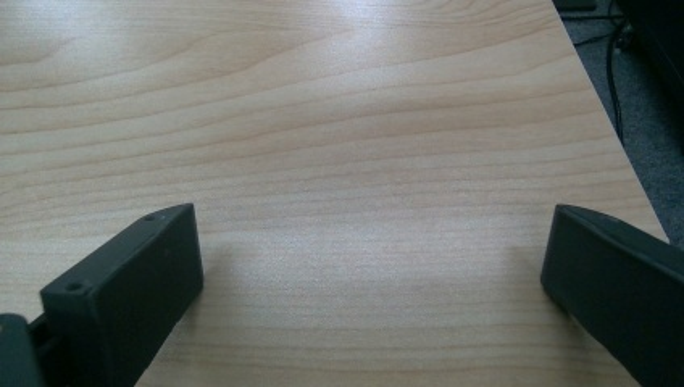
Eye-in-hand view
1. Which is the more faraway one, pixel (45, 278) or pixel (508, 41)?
Pixel (508, 41)
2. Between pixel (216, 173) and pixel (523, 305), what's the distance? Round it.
10 cm
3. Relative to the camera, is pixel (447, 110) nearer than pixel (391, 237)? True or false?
False
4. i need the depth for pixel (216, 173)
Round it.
11 cm
